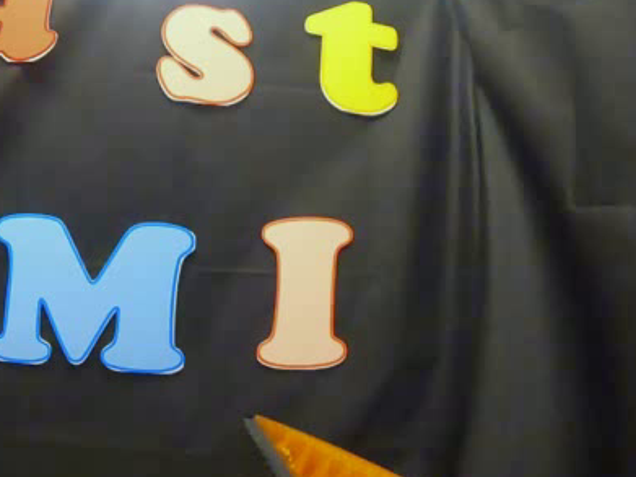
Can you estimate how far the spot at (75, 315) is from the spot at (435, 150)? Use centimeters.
78.9
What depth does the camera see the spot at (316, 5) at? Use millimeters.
1053
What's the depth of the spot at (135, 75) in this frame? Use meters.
0.889
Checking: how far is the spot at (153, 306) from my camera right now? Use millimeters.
870
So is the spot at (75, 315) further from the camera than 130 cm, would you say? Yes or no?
no
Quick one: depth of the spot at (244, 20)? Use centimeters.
98.7
